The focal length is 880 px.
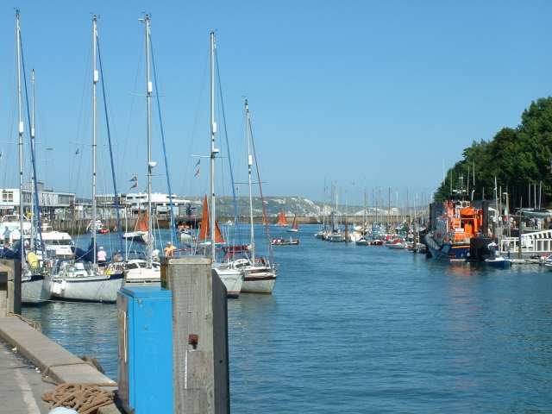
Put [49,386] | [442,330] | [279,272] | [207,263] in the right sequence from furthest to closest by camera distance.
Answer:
[279,272]
[442,330]
[49,386]
[207,263]

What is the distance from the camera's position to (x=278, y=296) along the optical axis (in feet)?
154

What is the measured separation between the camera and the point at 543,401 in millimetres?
21328

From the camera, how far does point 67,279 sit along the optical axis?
4003 centimetres

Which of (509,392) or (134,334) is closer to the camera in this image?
(134,334)

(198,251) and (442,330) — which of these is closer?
(442,330)

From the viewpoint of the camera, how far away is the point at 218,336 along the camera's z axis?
8117 millimetres

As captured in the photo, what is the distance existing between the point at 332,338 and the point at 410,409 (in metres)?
11.0

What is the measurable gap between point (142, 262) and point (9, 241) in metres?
34.3

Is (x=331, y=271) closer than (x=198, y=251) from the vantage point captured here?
No

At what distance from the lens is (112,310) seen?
37.8 meters

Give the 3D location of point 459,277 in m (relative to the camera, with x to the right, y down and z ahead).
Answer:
(13.13, 5.03, 62.81)

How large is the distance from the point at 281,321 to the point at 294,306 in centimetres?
588

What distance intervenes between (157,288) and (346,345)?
21164mm

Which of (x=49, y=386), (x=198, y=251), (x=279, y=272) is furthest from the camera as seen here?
(x=279, y=272)

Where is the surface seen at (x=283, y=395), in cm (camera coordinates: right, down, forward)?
(18, 457, 2125)

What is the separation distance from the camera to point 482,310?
41.2 m

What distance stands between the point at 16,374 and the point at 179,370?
4.70 m

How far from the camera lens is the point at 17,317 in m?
17.7

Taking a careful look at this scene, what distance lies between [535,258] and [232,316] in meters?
41.8

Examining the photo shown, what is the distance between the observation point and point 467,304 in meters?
44.3

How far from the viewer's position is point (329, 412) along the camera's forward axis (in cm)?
1959

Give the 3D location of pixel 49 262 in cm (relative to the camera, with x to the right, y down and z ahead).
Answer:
(-1115, 274, 4319)
